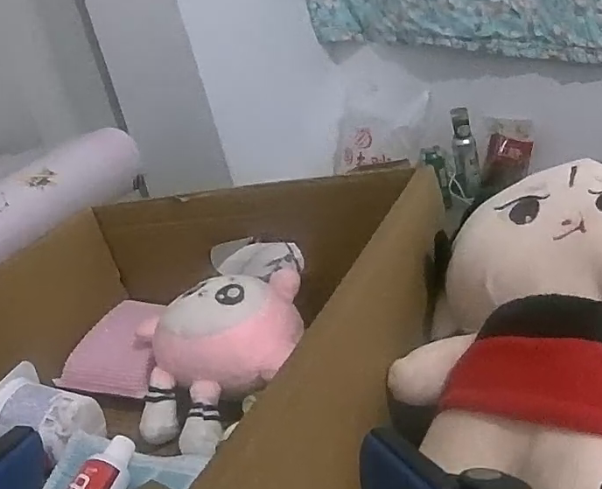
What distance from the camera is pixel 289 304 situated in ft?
1.419

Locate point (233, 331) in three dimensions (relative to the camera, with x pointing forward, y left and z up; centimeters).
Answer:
(40.4, 4.1, -5.3)

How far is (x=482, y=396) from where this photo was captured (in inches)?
10.17

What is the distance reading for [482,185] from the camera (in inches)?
74.66

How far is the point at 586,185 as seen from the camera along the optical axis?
30.6 cm

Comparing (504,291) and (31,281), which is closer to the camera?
(504,291)

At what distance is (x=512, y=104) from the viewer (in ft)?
6.144

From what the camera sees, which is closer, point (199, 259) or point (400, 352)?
point (400, 352)

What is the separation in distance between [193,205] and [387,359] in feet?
0.823

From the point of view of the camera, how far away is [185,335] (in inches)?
16.27

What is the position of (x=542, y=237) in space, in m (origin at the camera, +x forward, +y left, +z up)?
(0.298, -0.114, 0.005)

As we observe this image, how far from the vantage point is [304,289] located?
48.6 centimetres

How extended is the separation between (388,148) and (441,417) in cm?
179.2

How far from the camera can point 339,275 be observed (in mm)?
469

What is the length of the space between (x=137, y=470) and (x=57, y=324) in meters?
0.186

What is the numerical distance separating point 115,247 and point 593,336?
41.3 centimetres
